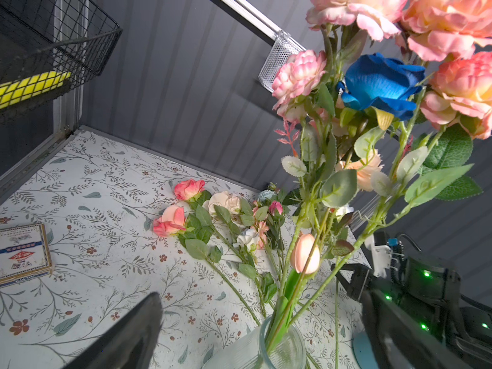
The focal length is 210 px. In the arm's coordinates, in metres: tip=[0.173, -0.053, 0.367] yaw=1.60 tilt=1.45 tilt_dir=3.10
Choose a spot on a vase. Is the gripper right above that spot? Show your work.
Vase: pixel (245, 354)
Where the gripper would land: below the picture
Gap right in the picture ≈ 0.097 m
Gap up in the picture ≈ 0.060 m
Picture right, in the arm's axes = (cos(yaw), sin(yaw)) = (cos(1.60), sin(1.60)) = (-0.029, 1.000)
Picture up, in the arm's axes = (-sin(yaw), cos(yaw)) = (-1.000, -0.029)
Move = gap right · picture right + gap up · picture up = 0.097 · (-0.029, 1.000) + 0.060 · (-1.000, -0.029) = (-0.063, 0.095) m
New position = tip + move = (0.173, -0.053) + (-0.063, 0.095) = (0.110, 0.042) m
Length of the move = √((-0.063)² + 0.095²) = 0.114 m
Lined up (within 0.02 m)? 0.114 ≥ 0.02, so no
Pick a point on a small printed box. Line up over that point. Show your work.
Small printed box: pixel (20, 252)
Where the gripper would land: below the picture
Gap right in the picture ≈ -0.247 m
Gap up in the picture ≈ 0.167 m
Picture right, in the arm's axes = (cos(yaw), sin(yaw)) = (cos(1.60), sin(1.60)) = (-0.029, 1.000)
Picture up, in the arm's axes = (-sin(yaw), cos(yaw)) = (-1.000, -0.029)
Move = gap right · picture right + gap up · picture up = -0.247 · (-0.029, 1.000) + 0.167 · (-1.000, -0.029) = (-0.160, -0.252) m
New position = tip + move = (0.173, -0.053) + (-0.160, -0.252) = (0.013, -0.305) m
Length of the move = √((-0.160)² + (-0.252)²) = 0.299 m
Lined up already (within 0.02 m)? 0.299 ≥ 0.02, so no
